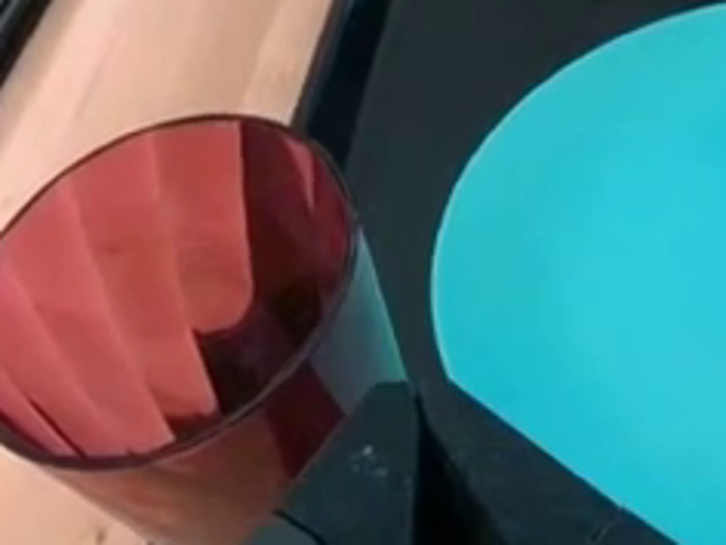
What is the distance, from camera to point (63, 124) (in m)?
0.52

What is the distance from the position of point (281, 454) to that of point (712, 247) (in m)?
0.21

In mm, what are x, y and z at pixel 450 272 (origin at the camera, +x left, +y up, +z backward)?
(-31, 0, -360)

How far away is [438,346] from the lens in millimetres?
367

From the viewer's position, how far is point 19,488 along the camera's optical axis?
15.02 inches

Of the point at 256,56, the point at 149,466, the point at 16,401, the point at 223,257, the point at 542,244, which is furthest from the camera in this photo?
the point at 256,56

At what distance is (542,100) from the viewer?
39.9 centimetres

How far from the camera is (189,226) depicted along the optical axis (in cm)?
24.9

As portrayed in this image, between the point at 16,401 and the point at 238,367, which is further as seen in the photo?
the point at 238,367

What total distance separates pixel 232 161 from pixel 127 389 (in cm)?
6.6

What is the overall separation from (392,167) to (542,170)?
73 mm

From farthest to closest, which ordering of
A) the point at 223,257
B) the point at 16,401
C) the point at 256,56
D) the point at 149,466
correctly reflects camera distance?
the point at 256,56
the point at 223,257
the point at 16,401
the point at 149,466

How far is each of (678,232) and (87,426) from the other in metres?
0.22

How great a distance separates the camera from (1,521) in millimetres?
373

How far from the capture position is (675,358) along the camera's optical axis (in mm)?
330

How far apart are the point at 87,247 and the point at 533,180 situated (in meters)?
0.20

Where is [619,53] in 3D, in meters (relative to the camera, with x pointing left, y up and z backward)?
(-0.103, 0.089, -0.404)

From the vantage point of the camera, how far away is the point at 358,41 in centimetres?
47.6

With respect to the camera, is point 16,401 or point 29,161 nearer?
point 16,401

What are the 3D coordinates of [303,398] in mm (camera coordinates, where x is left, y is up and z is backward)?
(12, -24, -193)

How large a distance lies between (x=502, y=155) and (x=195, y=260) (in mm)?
171

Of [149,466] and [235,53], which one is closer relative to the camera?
[149,466]

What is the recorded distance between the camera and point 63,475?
0.19 m
